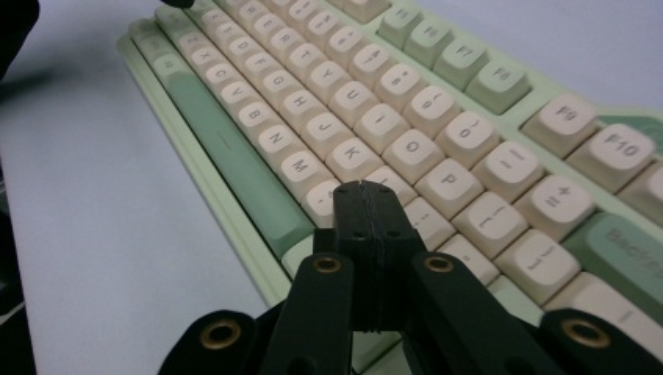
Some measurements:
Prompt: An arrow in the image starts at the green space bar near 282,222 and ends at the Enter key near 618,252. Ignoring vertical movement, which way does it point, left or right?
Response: Right.

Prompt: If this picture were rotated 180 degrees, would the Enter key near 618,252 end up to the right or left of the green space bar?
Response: Left.

